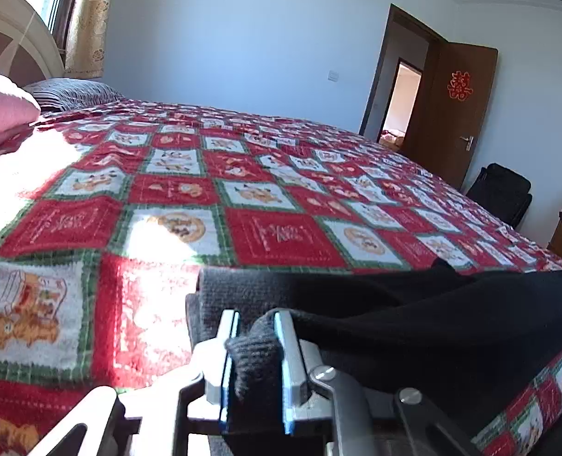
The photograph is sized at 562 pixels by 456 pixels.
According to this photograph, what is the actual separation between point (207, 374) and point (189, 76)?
2394mm

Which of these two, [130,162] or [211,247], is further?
[130,162]

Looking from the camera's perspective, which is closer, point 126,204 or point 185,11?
point 126,204

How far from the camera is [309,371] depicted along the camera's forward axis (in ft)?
0.246

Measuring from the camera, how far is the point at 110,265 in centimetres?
16.0

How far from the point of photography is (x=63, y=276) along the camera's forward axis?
13.8 centimetres

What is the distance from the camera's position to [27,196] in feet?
0.660

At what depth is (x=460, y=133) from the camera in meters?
2.316

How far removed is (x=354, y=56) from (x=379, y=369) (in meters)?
2.825

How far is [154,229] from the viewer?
0.212 m

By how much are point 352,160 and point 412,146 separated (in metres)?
2.749

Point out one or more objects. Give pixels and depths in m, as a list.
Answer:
- striped grey pillow (74, 92): 0.786 m

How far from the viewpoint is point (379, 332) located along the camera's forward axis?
5.03 inches

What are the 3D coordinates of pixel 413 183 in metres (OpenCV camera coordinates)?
(0.378, -0.129, 0.734)

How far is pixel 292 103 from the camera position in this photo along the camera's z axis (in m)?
2.356

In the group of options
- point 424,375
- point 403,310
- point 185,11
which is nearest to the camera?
point 424,375

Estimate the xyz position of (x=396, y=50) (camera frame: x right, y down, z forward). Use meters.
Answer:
(1.999, -2.989, 3.792)

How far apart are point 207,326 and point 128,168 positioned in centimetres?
28.3
